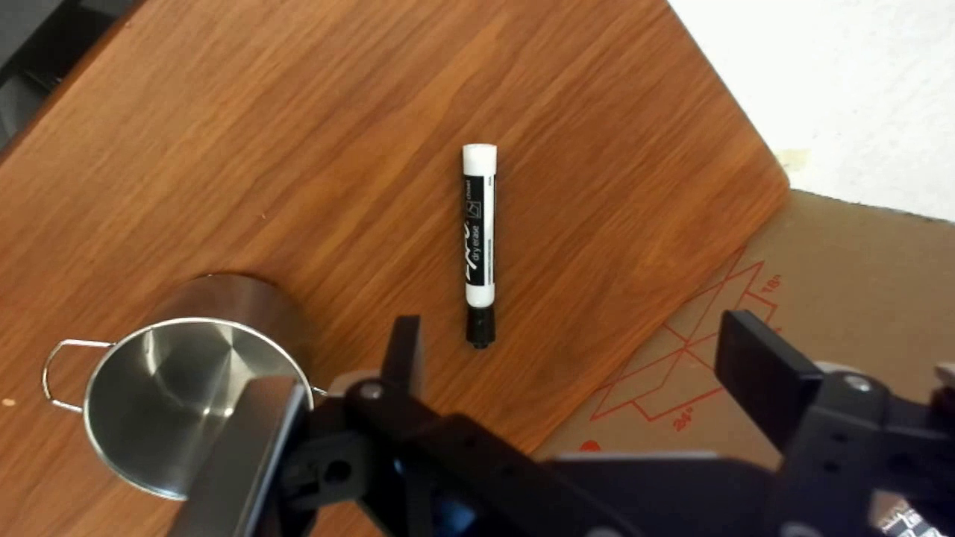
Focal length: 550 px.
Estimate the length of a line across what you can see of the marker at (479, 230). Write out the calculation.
Actual span ≈ 12.5 cm
Edges: (479, 144), (479, 348)
Span in pixels = 348 − 144 = 204 px
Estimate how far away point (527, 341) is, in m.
0.36
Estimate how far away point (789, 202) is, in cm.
36.6
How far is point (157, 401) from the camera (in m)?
0.30
